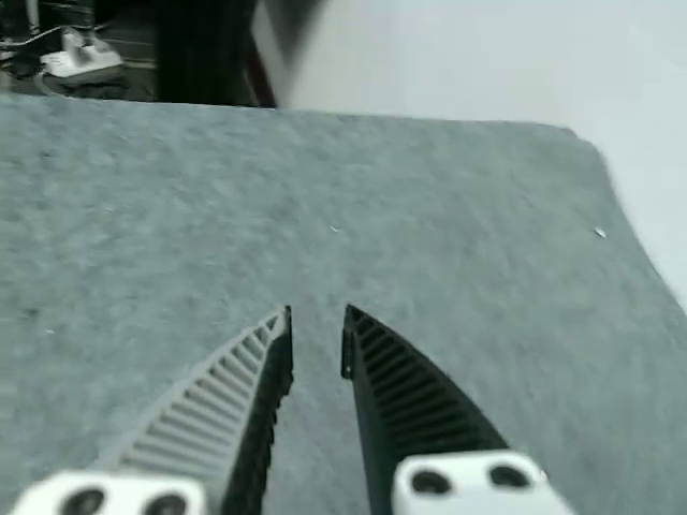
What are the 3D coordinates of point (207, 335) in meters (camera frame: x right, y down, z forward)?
(-0.070, 0.046, 0.274)

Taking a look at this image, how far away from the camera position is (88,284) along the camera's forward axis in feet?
0.888

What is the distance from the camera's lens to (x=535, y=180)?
0.402 metres

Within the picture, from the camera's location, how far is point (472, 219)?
36.8 cm

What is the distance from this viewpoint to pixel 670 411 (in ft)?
1.205

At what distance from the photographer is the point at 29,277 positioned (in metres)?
0.264

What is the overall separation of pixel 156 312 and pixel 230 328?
41mm

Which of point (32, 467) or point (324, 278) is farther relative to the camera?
point (324, 278)

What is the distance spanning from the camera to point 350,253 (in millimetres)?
327

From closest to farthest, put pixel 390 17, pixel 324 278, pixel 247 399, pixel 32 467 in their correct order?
pixel 247 399, pixel 32 467, pixel 324 278, pixel 390 17

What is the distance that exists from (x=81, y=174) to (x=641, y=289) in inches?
16.69

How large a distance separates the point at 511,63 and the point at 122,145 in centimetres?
38.8

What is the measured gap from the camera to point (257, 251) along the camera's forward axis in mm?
305

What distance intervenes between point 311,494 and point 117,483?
0.203m

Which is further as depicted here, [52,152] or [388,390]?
[52,152]

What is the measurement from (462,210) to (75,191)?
26.1 cm

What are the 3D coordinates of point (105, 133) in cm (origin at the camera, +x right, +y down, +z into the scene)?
(-14.5, -7.6, 31.3)

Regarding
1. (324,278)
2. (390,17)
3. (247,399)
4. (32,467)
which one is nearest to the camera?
(247,399)

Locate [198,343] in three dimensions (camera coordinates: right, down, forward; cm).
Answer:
(-7.4, 5.0, 27.0)

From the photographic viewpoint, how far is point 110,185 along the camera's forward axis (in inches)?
11.77

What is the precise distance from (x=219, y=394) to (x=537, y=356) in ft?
0.991

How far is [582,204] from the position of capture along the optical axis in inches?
16.15

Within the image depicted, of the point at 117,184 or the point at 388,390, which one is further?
the point at 117,184
